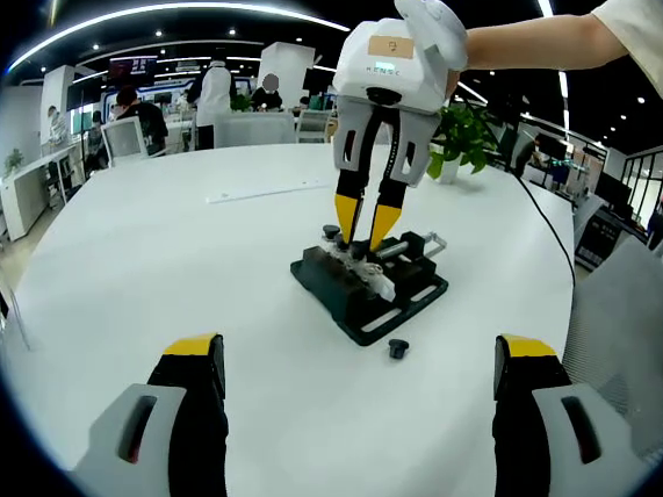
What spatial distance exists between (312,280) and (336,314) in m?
0.043

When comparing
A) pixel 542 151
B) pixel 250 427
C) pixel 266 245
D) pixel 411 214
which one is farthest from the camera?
pixel 542 151

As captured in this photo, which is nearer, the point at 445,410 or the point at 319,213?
the point at 445,410

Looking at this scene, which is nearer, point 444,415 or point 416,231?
point 444,415

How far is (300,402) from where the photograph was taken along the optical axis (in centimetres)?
15.6

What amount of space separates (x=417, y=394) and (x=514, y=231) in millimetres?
503

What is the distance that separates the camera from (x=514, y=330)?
21.8 cm

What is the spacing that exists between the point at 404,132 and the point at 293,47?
225.81 inches

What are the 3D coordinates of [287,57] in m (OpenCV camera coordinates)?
(-1.060, -4.014, 4.003)

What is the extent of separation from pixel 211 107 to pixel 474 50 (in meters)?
2.351

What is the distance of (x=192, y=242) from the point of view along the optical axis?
0.321 meters

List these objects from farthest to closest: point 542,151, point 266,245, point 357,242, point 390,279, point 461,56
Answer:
1. point 542,151
2. point 266,245
3. point 390,279
4. point 357,242
5. point 461,56

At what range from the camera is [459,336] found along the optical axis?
8.54 inches

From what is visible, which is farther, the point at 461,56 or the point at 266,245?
the point at 266,245

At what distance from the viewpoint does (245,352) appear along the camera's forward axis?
0.620 ft

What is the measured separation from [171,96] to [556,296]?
6269 millimetres

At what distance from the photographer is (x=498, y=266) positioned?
334 mm

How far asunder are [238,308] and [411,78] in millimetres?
240

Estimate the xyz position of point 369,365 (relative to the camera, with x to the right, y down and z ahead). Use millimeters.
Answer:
(30, 100, 190)

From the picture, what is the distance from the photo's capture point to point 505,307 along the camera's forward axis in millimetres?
253

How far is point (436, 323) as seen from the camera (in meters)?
0.233

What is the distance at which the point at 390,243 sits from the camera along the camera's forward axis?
31.9 centimetres

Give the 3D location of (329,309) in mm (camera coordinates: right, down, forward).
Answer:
(-3, 60, 236)
